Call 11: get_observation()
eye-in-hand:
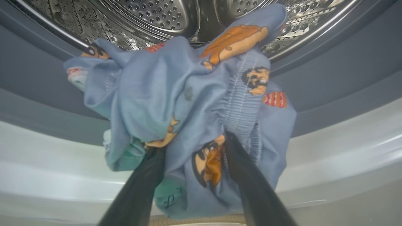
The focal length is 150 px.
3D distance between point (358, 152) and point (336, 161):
1.8 centimetres.
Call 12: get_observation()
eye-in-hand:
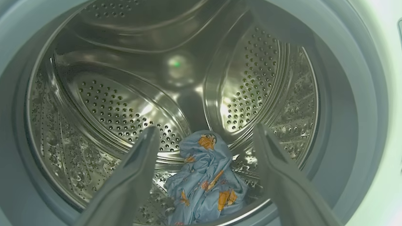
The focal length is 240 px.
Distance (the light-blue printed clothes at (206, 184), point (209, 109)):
15.1 centimetres.
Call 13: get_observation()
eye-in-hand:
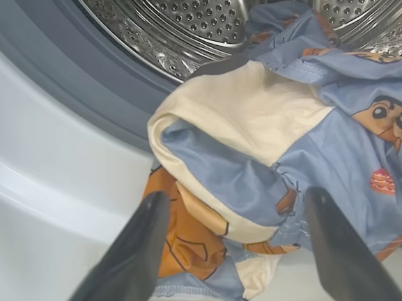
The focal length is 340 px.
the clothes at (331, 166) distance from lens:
17.5 centimetres.
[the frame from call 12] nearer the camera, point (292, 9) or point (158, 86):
Point (292, 9).
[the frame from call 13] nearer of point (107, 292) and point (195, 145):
Point (107, 292).
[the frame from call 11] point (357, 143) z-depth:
11.5 centimetres.
